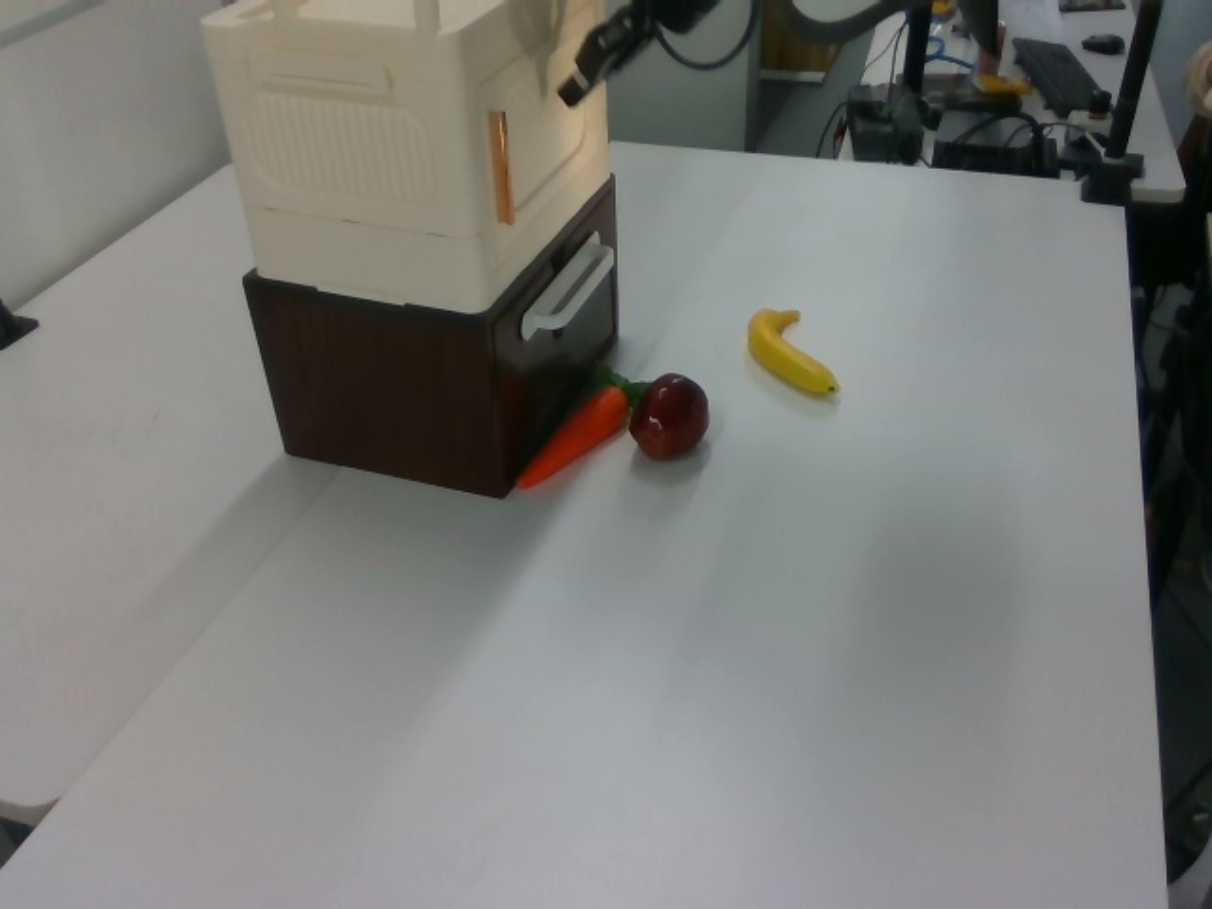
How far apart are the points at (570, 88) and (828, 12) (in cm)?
30.0
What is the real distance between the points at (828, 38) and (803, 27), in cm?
2.1
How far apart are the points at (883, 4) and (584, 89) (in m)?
0.323
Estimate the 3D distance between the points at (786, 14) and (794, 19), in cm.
0.8
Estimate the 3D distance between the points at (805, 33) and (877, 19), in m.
0.055
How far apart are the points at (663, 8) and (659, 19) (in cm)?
1.1
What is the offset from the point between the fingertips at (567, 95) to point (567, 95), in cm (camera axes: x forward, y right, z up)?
-1.4, 0.0, -0.4
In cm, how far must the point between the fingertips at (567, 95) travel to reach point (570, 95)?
1.8
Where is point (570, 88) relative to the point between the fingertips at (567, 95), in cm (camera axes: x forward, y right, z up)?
-1.8, 0.4, 0.1
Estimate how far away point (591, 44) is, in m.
1.000
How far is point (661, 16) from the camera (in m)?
0.987
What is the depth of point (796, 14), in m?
0.861
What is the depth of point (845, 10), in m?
0.843
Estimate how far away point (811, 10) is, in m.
0.850
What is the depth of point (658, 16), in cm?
98.7
